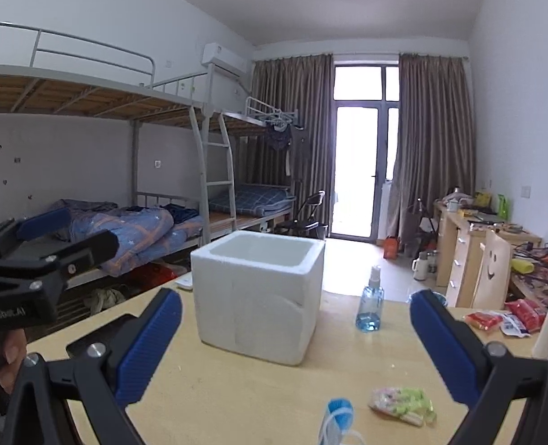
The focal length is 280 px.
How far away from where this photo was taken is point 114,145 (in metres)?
2.25

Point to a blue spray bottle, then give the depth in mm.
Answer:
(370, 303), 464 mm

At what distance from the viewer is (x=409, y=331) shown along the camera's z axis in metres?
0.45

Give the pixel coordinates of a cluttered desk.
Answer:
(488, 229)

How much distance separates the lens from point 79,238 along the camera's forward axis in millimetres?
1433

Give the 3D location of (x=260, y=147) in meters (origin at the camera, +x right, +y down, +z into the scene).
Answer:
(-0.224, -1.151, 4.166)

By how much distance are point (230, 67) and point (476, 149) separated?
350.4 centimetres

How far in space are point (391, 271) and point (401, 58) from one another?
112.27 inches

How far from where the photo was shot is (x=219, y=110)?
83.39 inches

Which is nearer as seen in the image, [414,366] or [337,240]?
[414,366]

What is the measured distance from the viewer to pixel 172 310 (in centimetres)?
10.3

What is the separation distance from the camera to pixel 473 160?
2806mm

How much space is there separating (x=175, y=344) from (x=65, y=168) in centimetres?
222.6

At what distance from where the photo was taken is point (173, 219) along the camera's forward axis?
72.27 inches

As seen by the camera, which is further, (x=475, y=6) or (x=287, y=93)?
(x=287, y=93)

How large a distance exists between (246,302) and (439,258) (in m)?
2.52

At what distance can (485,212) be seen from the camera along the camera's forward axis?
2047 millimetres

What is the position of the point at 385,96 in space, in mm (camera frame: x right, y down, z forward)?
(1546, -1783, 3373)

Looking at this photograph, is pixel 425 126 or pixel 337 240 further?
pixel 337 240
